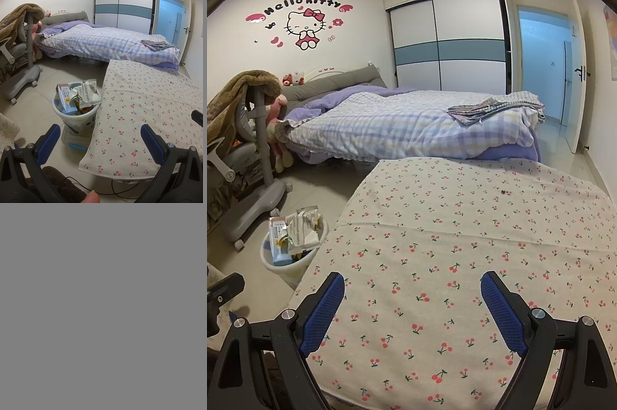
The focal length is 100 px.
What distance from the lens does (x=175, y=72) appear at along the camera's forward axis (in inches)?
19.13

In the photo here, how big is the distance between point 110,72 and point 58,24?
1.555 metres

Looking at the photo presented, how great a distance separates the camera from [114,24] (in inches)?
76.47

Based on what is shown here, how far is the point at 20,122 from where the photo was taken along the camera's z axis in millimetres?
551

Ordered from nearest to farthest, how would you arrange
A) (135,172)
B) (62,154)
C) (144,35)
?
(135,172), (62,154), (144,35)

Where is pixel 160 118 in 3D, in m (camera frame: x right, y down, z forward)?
(0.195, 0.057, 0.275)

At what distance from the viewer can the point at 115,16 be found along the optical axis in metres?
1.755

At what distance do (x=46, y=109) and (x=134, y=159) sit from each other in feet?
2.287

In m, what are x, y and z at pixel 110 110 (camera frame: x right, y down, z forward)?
(0.029, 0.028, 0.306)

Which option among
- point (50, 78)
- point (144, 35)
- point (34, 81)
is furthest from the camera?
point (144, 35)

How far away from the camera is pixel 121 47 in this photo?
60.2 centimetres

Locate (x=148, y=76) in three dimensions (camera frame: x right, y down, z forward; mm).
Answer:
(247, -132, 449)

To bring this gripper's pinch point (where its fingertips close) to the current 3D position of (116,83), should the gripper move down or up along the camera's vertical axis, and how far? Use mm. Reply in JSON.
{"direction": "up", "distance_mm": 104}

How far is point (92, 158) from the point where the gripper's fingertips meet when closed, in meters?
0.134

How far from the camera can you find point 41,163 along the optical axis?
0.056 metres

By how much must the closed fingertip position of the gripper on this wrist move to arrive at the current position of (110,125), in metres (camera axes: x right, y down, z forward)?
(0.029, 0.039, 0.135)

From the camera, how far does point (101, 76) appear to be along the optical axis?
3.227 feet

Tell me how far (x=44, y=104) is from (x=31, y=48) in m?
0.724

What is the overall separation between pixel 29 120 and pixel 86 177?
57.3 centimetres

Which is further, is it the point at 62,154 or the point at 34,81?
the point at 34,81

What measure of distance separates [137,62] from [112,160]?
22.05 inches

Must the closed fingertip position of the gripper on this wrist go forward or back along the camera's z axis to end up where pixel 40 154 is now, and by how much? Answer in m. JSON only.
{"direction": "back", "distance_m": 0.073}

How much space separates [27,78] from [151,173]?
117.9cm

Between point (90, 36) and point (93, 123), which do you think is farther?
point (90, 36)

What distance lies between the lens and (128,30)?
4.509ft

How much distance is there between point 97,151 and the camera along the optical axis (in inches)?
8.50
